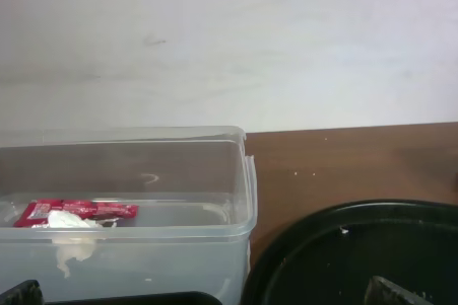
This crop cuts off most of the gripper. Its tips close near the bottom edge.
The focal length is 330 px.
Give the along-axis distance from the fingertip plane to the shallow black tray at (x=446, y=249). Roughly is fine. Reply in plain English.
20 centimeters from the fingertips.

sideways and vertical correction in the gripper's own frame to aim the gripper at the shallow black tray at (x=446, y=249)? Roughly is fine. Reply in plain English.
Shift 25 centimeters right and 14 centimeters down.

